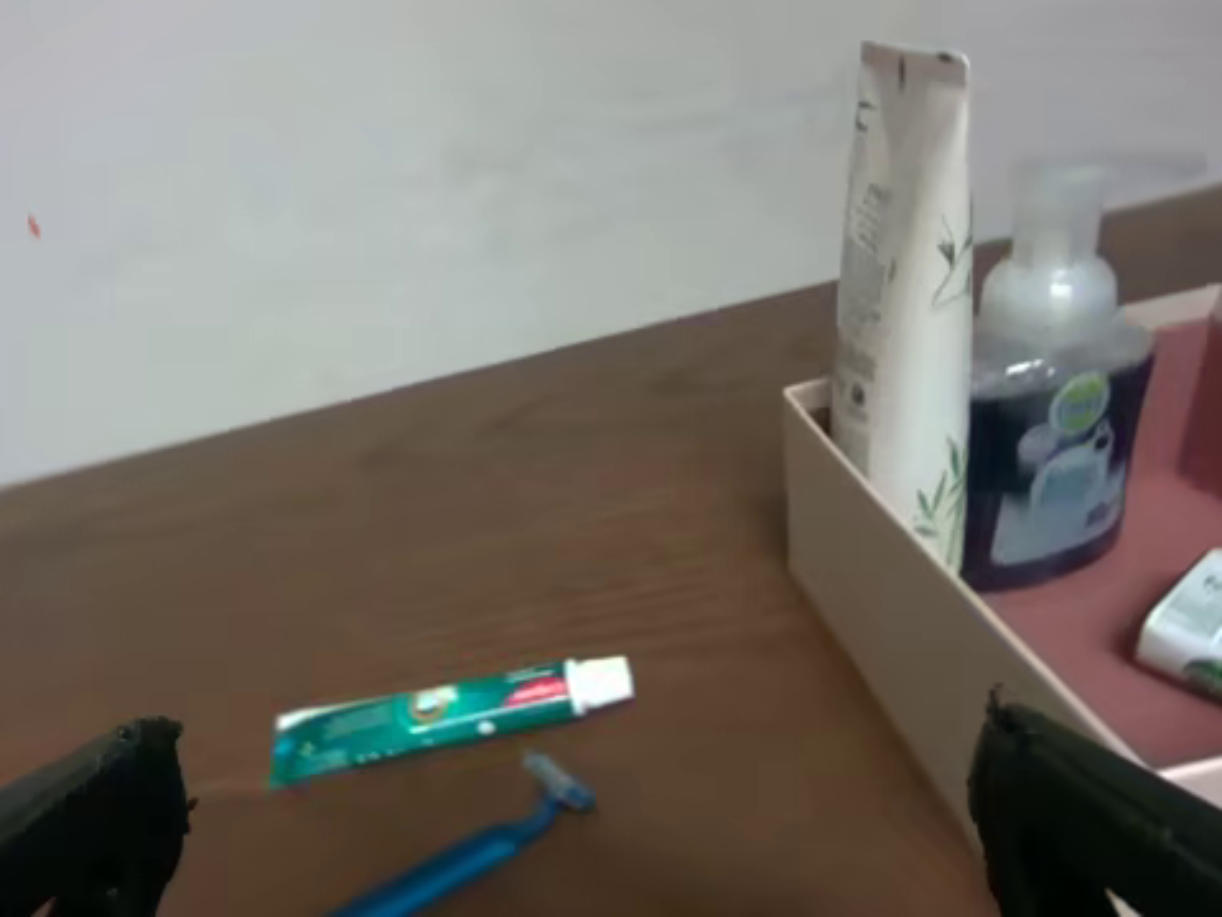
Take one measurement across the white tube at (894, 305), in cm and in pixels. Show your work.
True span ≈ 4.3 cm
Endpoints: (838, 303), (971, 309)
Span in the image = sqrt((971 - 838)^2 + (309 - 303)^2) = 133 px
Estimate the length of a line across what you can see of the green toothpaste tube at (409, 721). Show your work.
True span ≈ 14.4 cm
Endpoints: (274, 752), (629, 671)
Span in the image = sqrt((629 - 274)^2 + (752 - 671)^2) = 364 px
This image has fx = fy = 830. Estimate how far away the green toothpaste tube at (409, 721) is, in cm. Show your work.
Depth = focal length * true span / span in the image = 830 * 14.4 / 364 = 32.8 cm
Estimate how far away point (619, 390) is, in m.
0.551
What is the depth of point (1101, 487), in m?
0.312
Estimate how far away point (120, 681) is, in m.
0.386
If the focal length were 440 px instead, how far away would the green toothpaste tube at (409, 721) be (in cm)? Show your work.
Depth = focal length * true span / span in the image = 440 * 14.4 / 364 = 17.4 cm
